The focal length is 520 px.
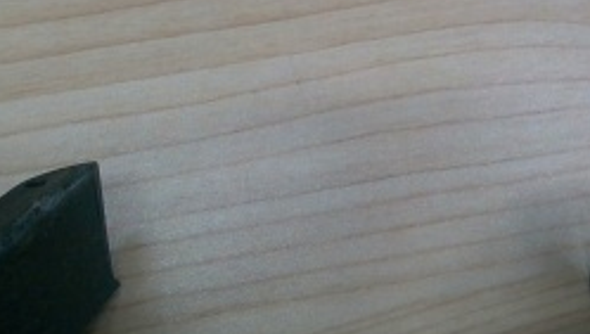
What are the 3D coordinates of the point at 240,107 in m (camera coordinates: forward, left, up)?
(0.114, 0.012, 0.013)

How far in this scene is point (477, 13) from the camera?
12.6cm

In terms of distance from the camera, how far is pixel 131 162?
0.357ft

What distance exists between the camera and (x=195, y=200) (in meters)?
0.105

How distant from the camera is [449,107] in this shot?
0.375 feet

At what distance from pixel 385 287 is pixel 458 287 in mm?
14

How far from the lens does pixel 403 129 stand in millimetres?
112

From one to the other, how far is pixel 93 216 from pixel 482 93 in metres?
0.085

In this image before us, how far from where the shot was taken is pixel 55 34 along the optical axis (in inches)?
4.84

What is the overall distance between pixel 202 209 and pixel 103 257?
2.5cm

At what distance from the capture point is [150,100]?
115 mm

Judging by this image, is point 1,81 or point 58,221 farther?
point 1,81

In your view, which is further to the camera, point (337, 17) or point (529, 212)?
point (337, 17)

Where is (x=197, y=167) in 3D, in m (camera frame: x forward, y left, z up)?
(0.108, 0.020, 0.000)

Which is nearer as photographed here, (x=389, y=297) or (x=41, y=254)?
(x=41, y=254)

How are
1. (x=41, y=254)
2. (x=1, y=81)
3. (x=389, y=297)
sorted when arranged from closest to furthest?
(x=41, y=254), (x=389, y=297), (x=1, y=81)

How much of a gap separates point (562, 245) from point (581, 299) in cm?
1.1

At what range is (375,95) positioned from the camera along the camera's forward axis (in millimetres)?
116

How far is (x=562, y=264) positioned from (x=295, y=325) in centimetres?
5.3

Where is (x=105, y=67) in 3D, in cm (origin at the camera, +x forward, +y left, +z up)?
(11.9, 4.3, 2.3)

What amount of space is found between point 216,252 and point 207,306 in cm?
1.1

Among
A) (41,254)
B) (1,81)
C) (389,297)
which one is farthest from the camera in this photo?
(1,81)

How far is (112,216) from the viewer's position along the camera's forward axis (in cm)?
10.4
